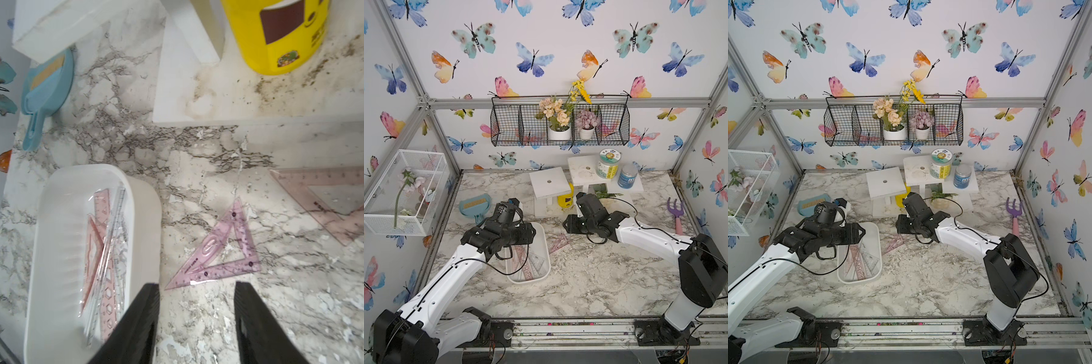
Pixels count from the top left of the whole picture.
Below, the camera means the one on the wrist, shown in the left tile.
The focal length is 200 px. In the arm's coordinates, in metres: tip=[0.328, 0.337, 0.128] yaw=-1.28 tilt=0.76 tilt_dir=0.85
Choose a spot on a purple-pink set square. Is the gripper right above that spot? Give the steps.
Purple-pink set square: at (217, 252)
Spot straight below the gripper: (248, 255)
Error right in the image: about -0.032 m
Error up in the image: about 0.000 m
Image right, in the arm's axes = (cos(yaw), sin(yaw)) = (cos(-1.28), sin(-1.28)) = (0.287, -0.958)
Image up, in the arm's axes = (-sin(yaw), cos(yaw)) = (0.958, 0.287)
Move = error right * image right + error up * image up = -0.032 * (0.287, -0.958) + 0.000 * (0.958, 0.287) = (-0.009, 0.031) m
New position = tip + move = (0.328, 0.337) + (-0.009, 0.031) = (0.319, 0.368) m
Length of the move = sqrt((-0.009)^2 + 0.031^2) = 0.032 m
Lined up (within 0.02 m)? 0.032 >= 0.02, so no
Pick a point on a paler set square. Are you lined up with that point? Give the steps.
Paler set square: at (340, 202)
Spot straight below the gripper: (248, 255)
Error right in the image: about 0.078 m
Error up in the image: about 0.047 m
Image right, in the arm's axes = (cos(yaw), sin(yaw)) = (cos(-1.28), sin(-1.28)) = (0.287, -0.958)
Image up, in the arm's axes = (-sin(yaw), cos(yaw)) = (0.958, 0.287)
Move = error right * image right + error up * image up = 0.078 * (0.287, -0.958) + 0.047 * (0.958, 0.287) = (0.067, -0.061) m
New position = tip + move = (0.328, 0.337) + (0.067, -0.061) = (0.395, 0.276) m
Length of the move = sqrt(0.067^2 + (-0.061)^2) = 0.091 m
Lined up (within 0.02 m)? 0.091 >= 0.02, so no
